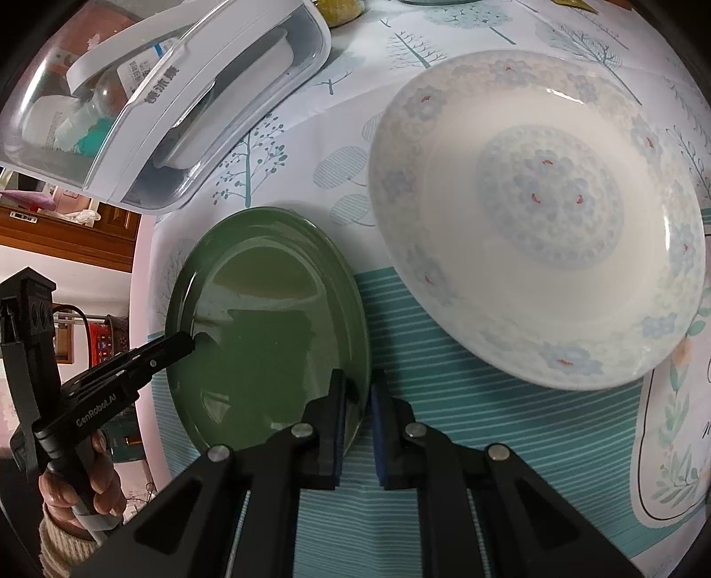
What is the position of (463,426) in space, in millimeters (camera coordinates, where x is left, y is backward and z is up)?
(-49, -110, -55)

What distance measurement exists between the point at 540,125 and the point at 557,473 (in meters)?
0.186

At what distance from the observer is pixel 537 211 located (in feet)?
0.342

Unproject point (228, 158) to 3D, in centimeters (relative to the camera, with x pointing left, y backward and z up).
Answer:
(11.9, -20.5, 13.7)

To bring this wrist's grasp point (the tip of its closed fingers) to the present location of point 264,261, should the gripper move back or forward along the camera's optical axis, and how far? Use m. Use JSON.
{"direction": "forward", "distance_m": 0.025}

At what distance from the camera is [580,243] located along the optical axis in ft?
0.308

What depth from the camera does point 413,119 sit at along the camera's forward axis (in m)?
0.117

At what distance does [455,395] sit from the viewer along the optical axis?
0.113 m

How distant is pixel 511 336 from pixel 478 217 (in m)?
0.059

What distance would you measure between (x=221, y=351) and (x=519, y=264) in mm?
180

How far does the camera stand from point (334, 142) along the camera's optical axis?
0.509 ft

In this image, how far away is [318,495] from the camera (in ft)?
0.442

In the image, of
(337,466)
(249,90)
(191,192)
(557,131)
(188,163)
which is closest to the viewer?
(337,466)

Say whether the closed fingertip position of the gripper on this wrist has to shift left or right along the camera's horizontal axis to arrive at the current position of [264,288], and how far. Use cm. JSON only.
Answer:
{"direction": "left", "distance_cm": 5.5}

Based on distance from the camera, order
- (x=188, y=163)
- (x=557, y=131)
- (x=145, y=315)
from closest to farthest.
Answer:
(x=557, y=131), (x=188, y=163), (x=145, y=315)

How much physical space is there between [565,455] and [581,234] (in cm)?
10.7

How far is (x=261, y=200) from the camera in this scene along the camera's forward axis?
0.175 meters

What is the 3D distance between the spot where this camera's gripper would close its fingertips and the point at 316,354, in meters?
0.025

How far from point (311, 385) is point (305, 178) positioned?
12.8 cm

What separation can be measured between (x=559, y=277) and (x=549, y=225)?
0.026 meters

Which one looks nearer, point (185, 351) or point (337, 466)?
point (337, 466)

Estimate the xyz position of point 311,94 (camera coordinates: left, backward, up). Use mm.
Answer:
(37, -173, 176)

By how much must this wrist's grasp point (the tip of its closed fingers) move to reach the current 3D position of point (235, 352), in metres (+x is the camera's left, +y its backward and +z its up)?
(0.077, -0.029, 0.007)

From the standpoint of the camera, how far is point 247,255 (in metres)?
0.161

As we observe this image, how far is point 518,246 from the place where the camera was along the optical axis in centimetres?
10.7

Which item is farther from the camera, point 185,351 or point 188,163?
point 188,163

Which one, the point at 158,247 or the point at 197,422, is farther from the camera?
the point at 158,247
